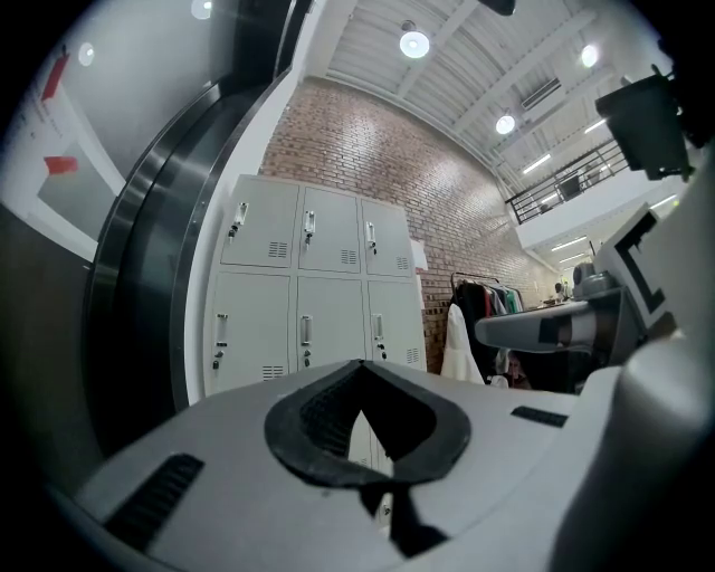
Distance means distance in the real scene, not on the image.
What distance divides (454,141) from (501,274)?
338.8cm

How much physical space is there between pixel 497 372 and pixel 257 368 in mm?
1617

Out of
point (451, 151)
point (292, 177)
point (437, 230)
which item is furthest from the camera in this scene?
point (451, 151)

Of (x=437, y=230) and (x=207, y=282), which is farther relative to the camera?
(x=437, y=230)

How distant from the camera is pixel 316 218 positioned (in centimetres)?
68.9

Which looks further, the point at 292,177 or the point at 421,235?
the point at 421,235

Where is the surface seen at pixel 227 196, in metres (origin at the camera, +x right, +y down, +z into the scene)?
(-0.563, -0.379, 0.568)

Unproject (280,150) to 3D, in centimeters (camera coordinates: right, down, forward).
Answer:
(-67.8, -117.5, 117.1)

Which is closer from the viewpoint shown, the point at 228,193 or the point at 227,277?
the point at 227,277

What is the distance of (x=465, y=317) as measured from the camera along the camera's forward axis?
1.078 m

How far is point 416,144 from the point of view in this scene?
2.181 m

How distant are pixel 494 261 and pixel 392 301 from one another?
2559mm

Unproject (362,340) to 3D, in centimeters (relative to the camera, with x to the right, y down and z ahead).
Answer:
(1.6, 22.2, 64.3)

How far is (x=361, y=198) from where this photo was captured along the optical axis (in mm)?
817

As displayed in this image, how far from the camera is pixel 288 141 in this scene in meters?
1.226

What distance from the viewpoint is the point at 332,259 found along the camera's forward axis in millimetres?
675

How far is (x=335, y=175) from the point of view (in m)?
1.342

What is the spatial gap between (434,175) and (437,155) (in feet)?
2.567

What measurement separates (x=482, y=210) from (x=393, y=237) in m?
2.886

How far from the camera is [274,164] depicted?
3.647ft

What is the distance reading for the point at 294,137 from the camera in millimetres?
1263

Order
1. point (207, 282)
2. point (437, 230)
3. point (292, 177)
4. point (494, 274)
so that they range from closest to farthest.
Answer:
1. point (207, 282)
2. point (292, 177)
3. point (437, 230)
4. point (494, 274)

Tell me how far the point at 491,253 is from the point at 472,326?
1997 mm
